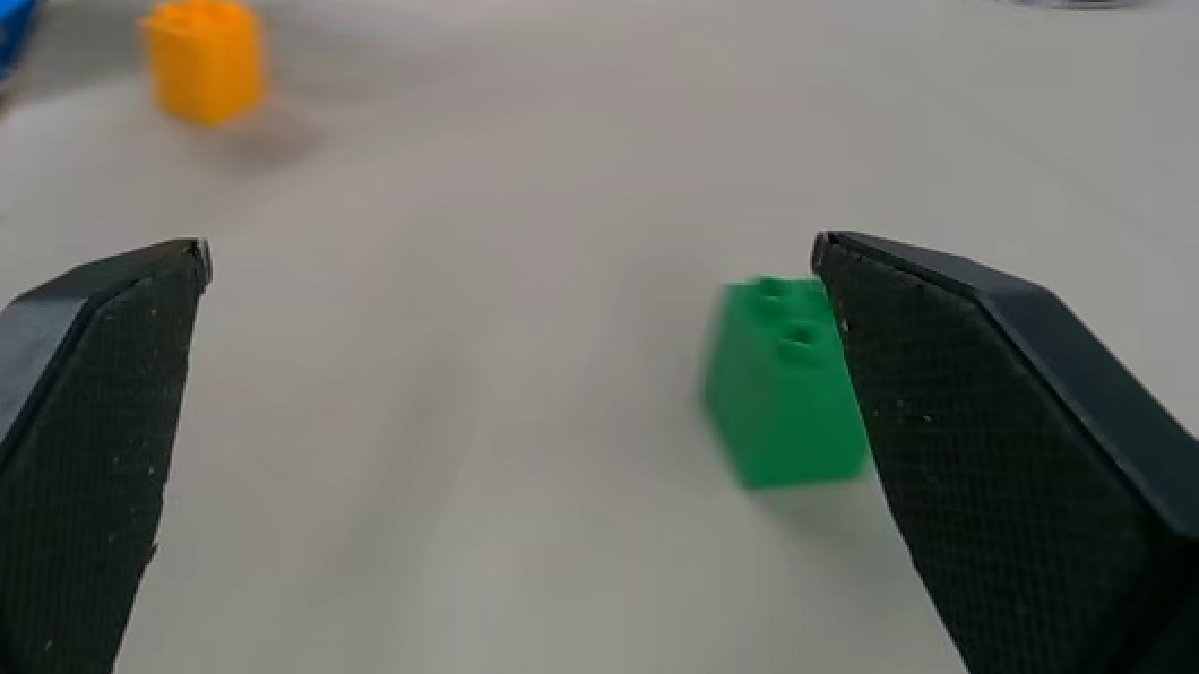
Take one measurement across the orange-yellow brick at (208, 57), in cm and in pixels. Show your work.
Physical span: about 4.3 cm
Opposite edges: (149, 67), (263, 48)
Apparent span = sqrt((263 - 149)^2 + (67 - 48)^2) = 116 px
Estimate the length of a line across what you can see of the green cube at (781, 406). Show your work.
Physical span: about 4.8 cm
Opposite edges: (747, 284), (802, 482)
Apparent span = sqrt((802 - 747)^2 + (482 - 284)^2) = 205 px
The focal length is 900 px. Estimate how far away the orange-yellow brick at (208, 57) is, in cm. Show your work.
Distance from the camera = focal length * physical span / apparent span = 900 * 4.3 / 116 = 33.4 cm
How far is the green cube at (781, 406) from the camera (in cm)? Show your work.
Distance from the camera = focal length * physical span / apparent span = 900 * 4.8 / 205 = 21.1 cm
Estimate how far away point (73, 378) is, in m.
0.068
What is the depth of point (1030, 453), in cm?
6.6
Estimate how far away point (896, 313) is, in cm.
8.6
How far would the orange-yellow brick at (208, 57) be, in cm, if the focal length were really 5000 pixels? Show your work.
Distance from the camera = focal length * physical span / apparent span = 5000 * 4.3 / 116 = 185.3 cm
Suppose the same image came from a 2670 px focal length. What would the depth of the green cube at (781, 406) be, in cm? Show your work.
Distance from the camera = focal length * physical span / apparent span = 2670 * 4.8 / 205 = 62.5 cm
